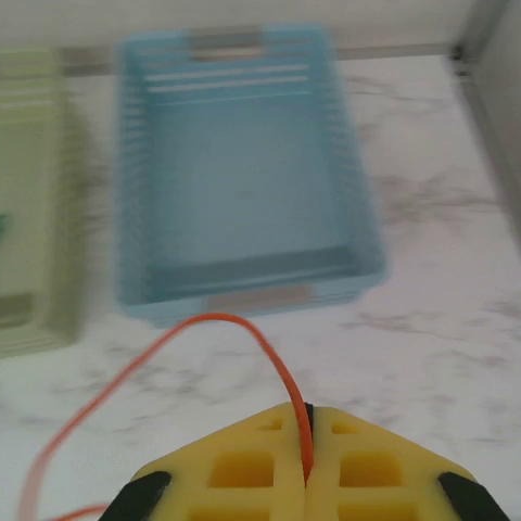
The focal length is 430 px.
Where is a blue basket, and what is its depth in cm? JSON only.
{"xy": [246, 216], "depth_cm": 43.4}
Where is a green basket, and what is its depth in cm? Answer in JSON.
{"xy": [20, 157], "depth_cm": 44.5}
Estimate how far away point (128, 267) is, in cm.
34.3
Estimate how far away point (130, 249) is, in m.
0.356
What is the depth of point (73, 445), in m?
0.343
